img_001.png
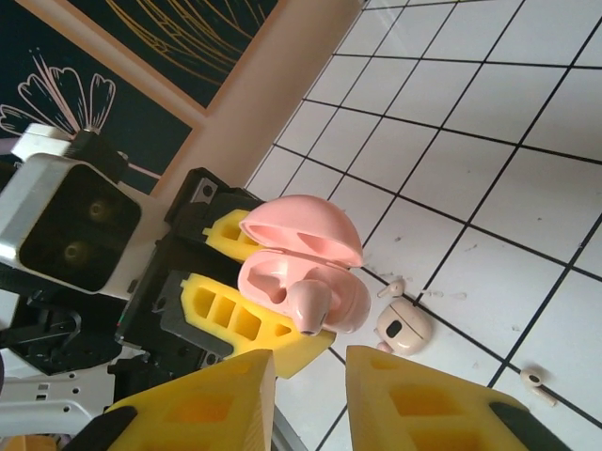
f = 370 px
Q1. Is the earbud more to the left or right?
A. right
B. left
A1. A

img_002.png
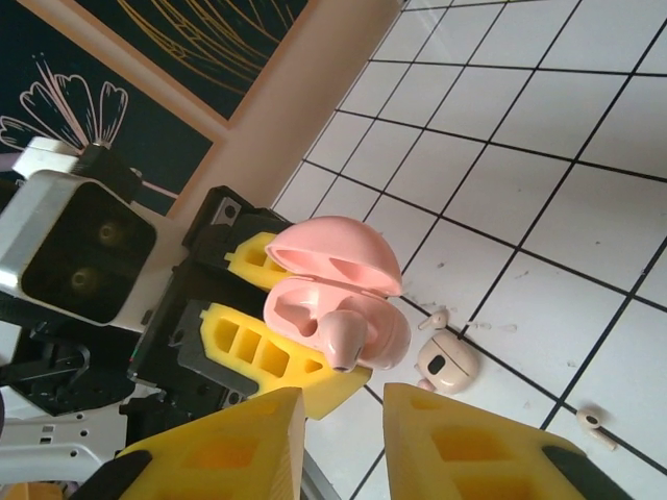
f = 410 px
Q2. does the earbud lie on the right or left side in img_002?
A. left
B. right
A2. B

